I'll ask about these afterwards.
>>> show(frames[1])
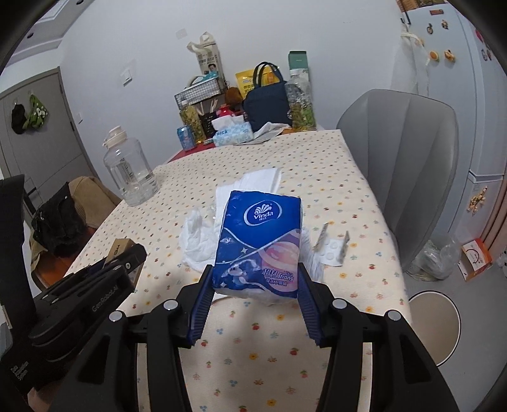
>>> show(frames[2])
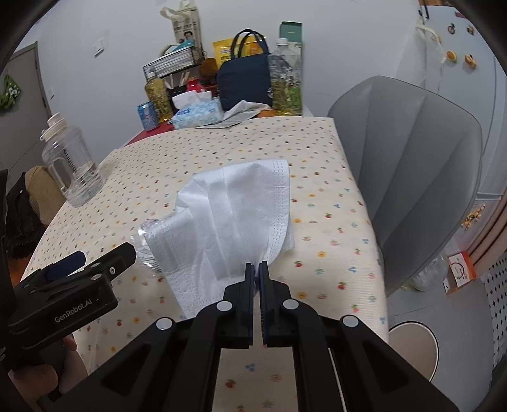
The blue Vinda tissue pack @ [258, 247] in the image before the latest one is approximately 2.0 in in width.
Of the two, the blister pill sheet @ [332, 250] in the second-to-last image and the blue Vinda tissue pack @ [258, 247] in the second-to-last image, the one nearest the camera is the blue Vinda tissue pack.
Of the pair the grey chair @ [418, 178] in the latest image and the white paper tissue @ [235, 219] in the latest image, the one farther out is the grey chair.
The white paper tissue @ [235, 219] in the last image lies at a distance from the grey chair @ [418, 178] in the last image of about 18.6 in.
